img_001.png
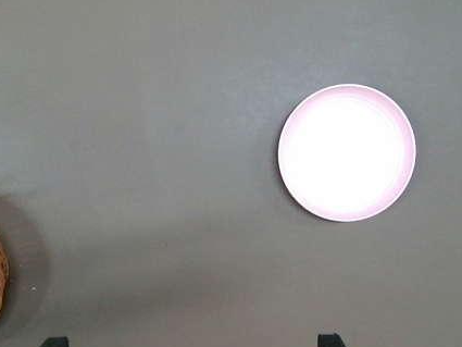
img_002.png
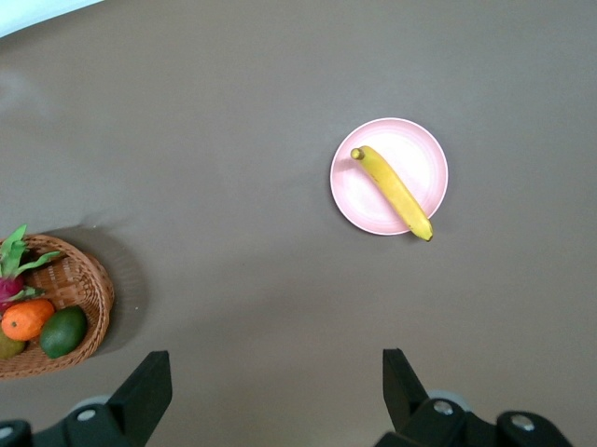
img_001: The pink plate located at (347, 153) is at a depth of 614 mm.
